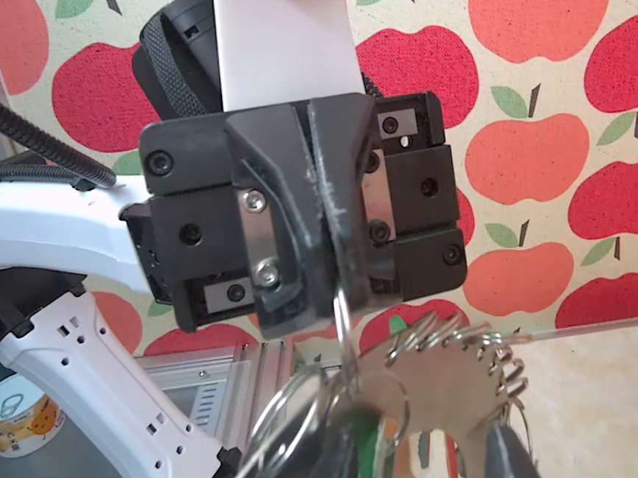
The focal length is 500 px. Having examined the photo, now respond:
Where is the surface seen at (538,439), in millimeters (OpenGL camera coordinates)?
(284, -238, -623)

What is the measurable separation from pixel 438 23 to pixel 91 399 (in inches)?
19.73

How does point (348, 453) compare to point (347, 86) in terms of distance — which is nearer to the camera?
point (348, 453)

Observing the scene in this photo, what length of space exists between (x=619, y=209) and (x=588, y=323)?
21.6cm

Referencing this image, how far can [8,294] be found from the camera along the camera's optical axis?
0.428m

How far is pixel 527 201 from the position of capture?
2.295ft

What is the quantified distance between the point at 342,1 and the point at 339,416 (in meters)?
0.115

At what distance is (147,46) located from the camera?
23.5 centimetres

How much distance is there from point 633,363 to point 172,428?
0.619m

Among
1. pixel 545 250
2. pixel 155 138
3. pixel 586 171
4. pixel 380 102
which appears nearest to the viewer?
pixel 155 138

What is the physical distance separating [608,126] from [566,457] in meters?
0.418

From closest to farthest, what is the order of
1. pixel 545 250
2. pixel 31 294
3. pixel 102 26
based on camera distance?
pixel 31 294, pixel 102 26, pixel 545 250

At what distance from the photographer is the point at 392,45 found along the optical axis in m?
0.594

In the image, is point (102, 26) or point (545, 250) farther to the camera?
point (545, 250)

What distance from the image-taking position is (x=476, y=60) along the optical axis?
1.963 feet

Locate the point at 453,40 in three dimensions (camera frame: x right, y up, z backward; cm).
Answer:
(17.2, 23.7, -58.7)

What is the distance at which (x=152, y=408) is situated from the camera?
18.84 inches

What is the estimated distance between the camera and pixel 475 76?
609 mm

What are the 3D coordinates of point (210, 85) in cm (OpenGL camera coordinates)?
(-4.7, 6.6, -23.4)

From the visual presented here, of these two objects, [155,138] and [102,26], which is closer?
[155,138]

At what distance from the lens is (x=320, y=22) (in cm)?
15.8

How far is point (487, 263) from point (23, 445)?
25.70 inches

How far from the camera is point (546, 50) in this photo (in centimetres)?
58.8
